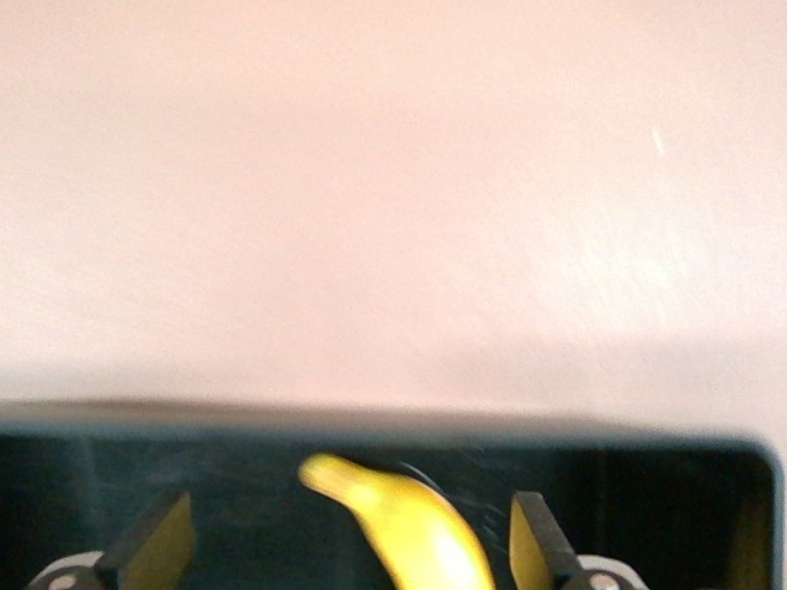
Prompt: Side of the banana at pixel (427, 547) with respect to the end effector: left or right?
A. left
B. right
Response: B

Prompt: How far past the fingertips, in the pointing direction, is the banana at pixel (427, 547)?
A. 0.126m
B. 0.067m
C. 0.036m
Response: B

